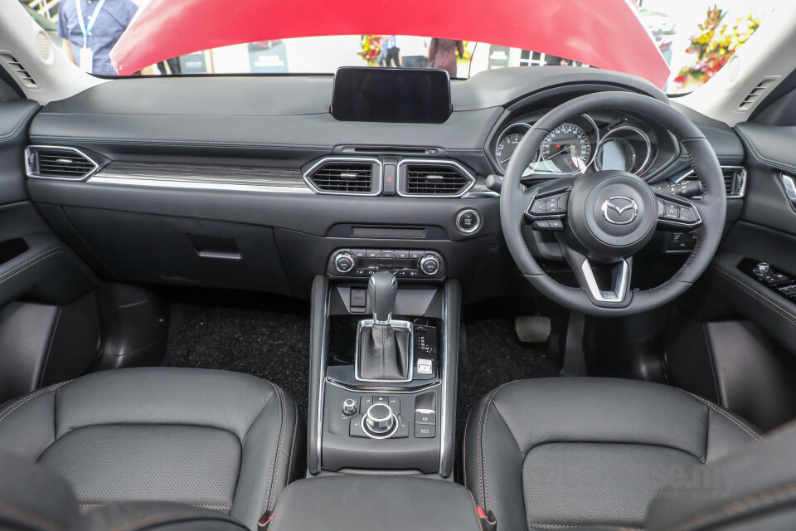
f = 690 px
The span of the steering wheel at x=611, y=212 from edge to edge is 0.35 metres.
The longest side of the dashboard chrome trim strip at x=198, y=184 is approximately 0.42 metres.
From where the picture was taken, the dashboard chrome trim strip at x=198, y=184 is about 1.28 metres away.
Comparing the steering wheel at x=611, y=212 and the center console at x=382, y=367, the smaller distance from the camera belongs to the steering wheel.
